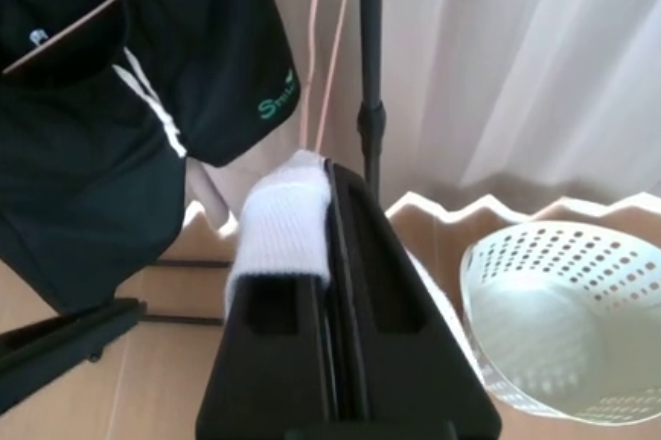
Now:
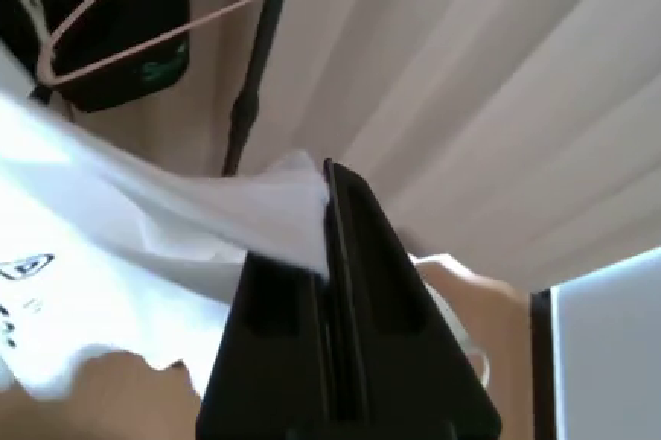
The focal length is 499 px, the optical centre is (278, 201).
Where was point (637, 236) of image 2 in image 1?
out of view
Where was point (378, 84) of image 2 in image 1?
[506, 39]
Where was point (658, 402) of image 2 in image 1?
out of view
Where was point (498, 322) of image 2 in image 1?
out of view
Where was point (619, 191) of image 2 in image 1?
out of view
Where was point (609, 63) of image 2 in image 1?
out of view
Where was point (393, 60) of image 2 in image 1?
[516, 7]
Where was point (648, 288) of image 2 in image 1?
out of view
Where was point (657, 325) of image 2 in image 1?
out of view
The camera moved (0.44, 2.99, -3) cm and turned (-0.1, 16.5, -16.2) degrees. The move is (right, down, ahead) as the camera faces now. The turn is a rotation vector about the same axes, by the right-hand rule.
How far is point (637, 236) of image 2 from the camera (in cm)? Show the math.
In image 1: out of view, so can't triangulate
Estimated depth: about 115.5 cm
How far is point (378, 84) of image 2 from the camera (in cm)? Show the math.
In image 1: (506, 39)
Lens distortion: small
Without the rotation = (506, 39) rotated by (0.1, -16.5, 16.2) degrees = (382, 97)
Parallax in y = 97 - 84 = 13 px
Pixels from centre = 97 - 201 = -104 px
Depth = (focal length * move down - pixels from centre * move ahead) / parallax = (499 * 2.99 - (-104) * (-3)) / 13 = (1492.01 - 312) / 13 = 1180.01 / 13 = 90.8 cm
